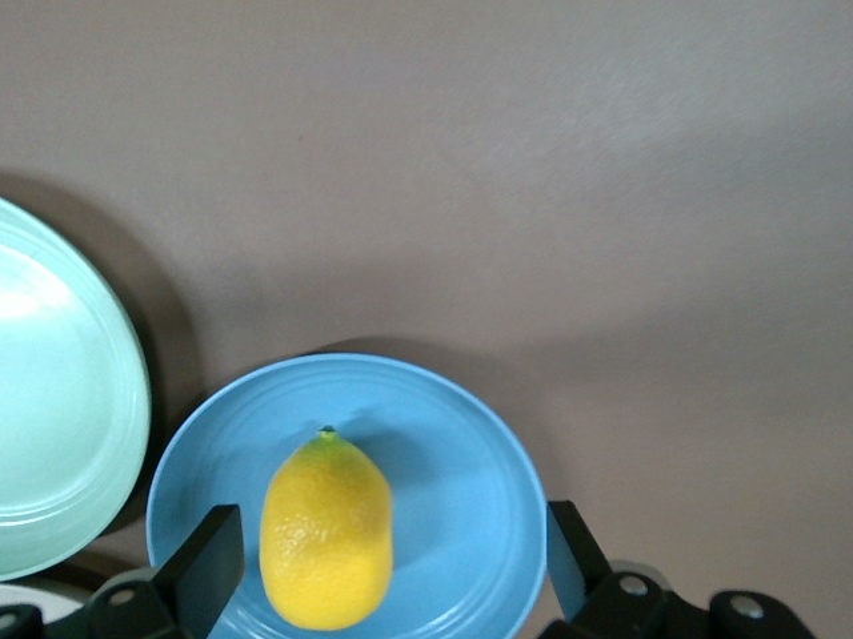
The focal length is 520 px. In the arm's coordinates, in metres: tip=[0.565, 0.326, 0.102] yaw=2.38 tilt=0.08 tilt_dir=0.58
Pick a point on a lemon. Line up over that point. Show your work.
Lemon: at (328, 533)
Spot straight below the gripper: (409, 406)
Gap right in the image ≈ -0.032 m
Gap up in the image ≈ -0.036 m
Image right, in the arm's axes = (cos(yaw), sin(yaw)) = (cos(2.38), sin(2.38)) = (-0.724, 0.690)
Image up, in the arm's axes = (-sin(yaw), cos(yaw)) = (-0.690, -0.724)
Move = gap right × image right + gap up × image up = -0.032 × (-0.724, 0.690) + (-0.036) × (-0.690, -0.724) = (0.048, 0.004) m
Target = tip + move = (0.565, 0.326) + (0.048, 0.004) = (0.613, 0.330) m
Distance to move = √(0.048² + 0.004²) = 0.048 m
Lined up before moving (within 0.02 m)? 0.048 ≥ 0.02, so no
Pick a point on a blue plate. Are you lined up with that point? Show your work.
Blue plate: at (465, 494)
Spot straight below the gripper: (409, 406)
Gap right in the image ≈ 0.028 m
Gap up in the image ≈ -0.049 m
Image right, in the arm's axes = (cos(yaw), sin(yaw)) = (cos(2.38), sin(2.38)) = (-0.724, 0.690)
Image up, in the arm's axes = (-sin(yaw), cos(yaw)) = (-0.690, -0.724)
Move = gap right × image right + gap up × image up = 0.028 × (-0.724, 0.690) + (-0.049) × (-0.690, -0.724) = (0.014, 0.055) m
Target = tip + move = (0.565, 0.326) + (0.014, 0.055) = (0.579, 0.381) m
Distance to move = √(0.014² + 0.055²) = 0.057 m
Lined up (within 0.02 m)? 0.057 ≥ 0.02, so no
